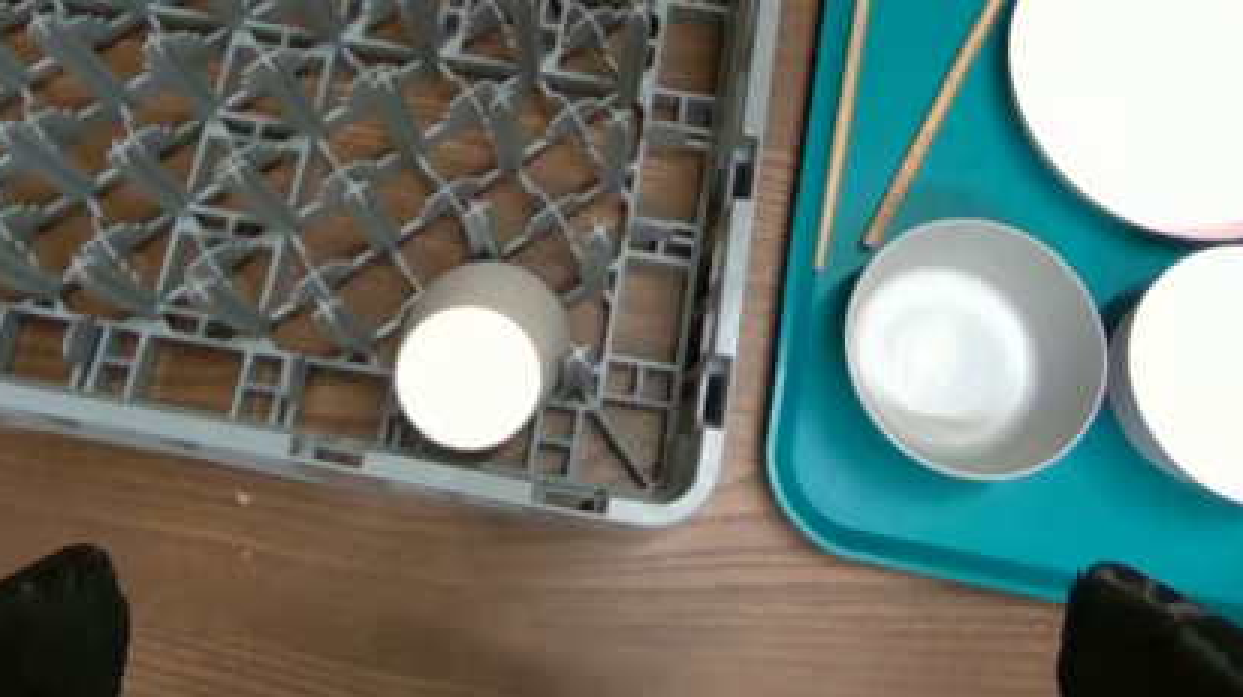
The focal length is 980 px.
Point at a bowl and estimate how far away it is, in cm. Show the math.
Pixel: (972, 330)
Edges: (846, 350), (1105, 350)
Size in the image = 1105 - 846 = 259 px
Real size ~ 11.6 cm
Distance = focal length * real size / size in the image = 980 * 11.6 / 259 = 43.9 cm
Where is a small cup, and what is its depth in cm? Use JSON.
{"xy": [484, 345], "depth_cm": 37.3}
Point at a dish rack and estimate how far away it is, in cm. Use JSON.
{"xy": [248, 13], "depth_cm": 51.3}
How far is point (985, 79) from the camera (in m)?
0.530
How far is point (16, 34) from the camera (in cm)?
51.9
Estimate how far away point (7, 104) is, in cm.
50.7
